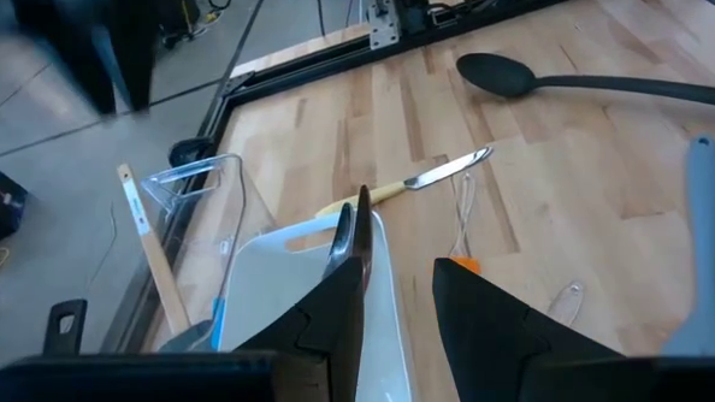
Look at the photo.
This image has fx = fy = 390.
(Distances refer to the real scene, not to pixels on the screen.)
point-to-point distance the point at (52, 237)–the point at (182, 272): 248.3 cm
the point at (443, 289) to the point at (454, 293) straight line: 0.9 cm
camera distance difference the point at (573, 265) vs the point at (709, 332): 6.5 cm
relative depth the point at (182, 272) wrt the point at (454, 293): 39.1 cm
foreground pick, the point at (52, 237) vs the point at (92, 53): the point at (92, 53)
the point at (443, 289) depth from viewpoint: 9.5 cm
